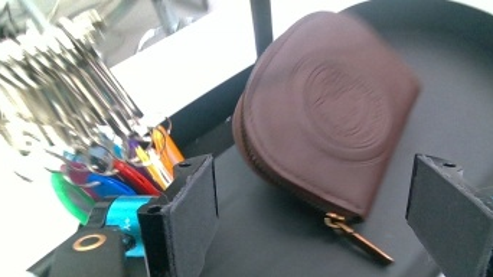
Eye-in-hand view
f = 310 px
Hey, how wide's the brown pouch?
8.3 centimetres
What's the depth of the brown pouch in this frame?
15.5 centimetres
